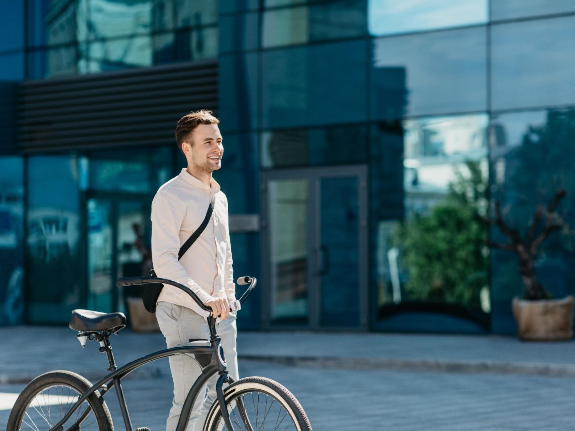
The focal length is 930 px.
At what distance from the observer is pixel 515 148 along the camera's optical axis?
15.1 m

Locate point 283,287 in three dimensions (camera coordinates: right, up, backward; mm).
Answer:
(-78, -1299, -16802)

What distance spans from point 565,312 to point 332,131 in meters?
5.25

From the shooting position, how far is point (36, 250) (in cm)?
1995

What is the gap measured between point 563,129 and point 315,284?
195 inches

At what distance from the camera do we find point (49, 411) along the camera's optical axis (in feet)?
15.9

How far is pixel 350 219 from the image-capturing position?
1623 centimetres

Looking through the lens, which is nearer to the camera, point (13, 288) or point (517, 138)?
point (517, 138)

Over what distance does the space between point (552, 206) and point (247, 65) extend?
642cm

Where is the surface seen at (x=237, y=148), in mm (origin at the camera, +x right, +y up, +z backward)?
(-921, 1252, -17357)

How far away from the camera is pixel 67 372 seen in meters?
4.77

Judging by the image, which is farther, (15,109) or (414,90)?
(15,109)

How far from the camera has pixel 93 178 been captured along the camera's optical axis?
19275 mm

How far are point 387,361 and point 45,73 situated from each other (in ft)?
37.4

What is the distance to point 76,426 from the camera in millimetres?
4732

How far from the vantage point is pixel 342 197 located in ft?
53.6

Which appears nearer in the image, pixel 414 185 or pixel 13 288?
pixel 414 185

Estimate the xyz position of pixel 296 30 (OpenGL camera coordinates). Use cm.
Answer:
(17, 336, -1694)

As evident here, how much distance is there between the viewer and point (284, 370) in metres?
11.5

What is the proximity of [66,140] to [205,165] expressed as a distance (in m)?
15.3

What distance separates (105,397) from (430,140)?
11712mm
